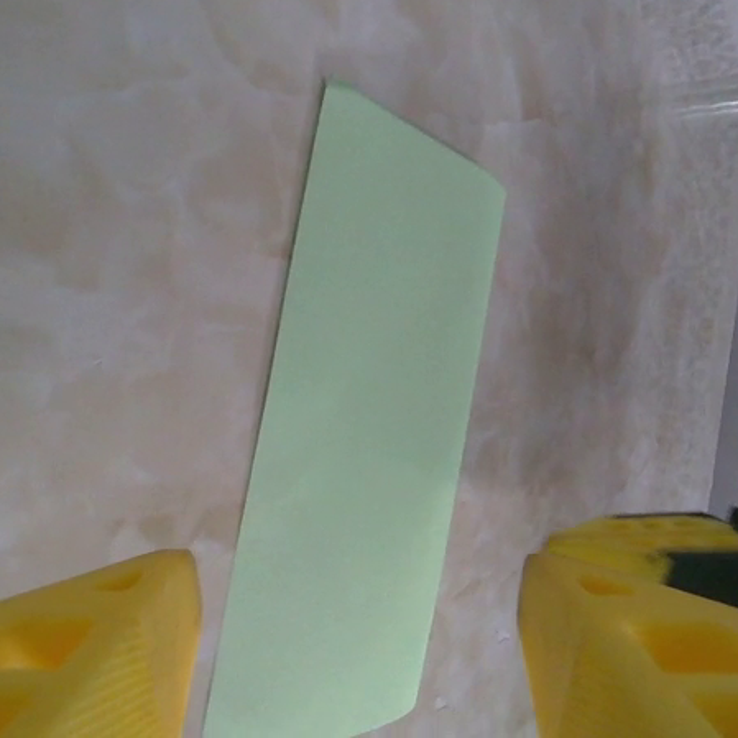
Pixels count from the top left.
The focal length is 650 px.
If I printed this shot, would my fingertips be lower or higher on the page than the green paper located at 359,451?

Lower.

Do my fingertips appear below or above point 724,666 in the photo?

Above.

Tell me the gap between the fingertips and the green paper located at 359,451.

11.3 centimetres.

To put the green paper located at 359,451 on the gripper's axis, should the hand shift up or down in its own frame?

Down.

